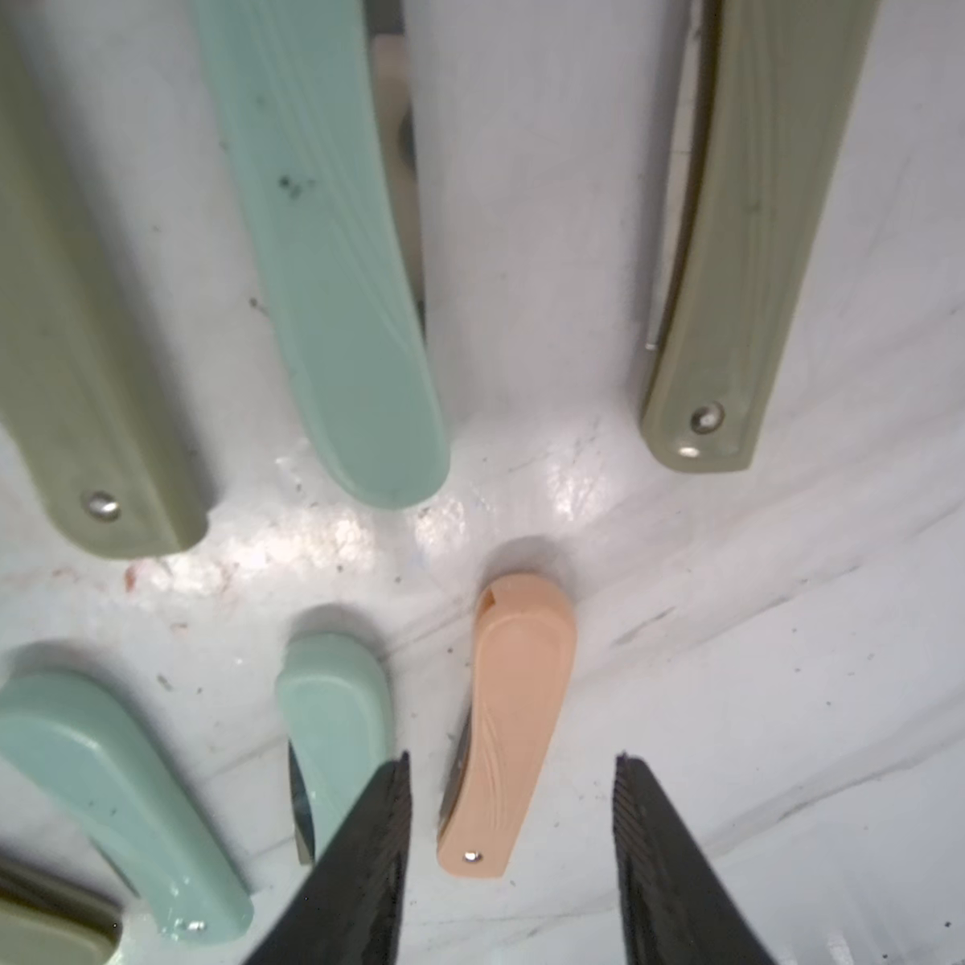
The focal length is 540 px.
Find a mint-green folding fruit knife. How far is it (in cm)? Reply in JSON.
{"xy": [333, 688], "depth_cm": 11.0}
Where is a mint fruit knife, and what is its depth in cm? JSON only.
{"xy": [59, 728], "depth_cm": 10.6}
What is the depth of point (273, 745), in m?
0.128
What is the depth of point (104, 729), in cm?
11.1
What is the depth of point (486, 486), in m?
0.102
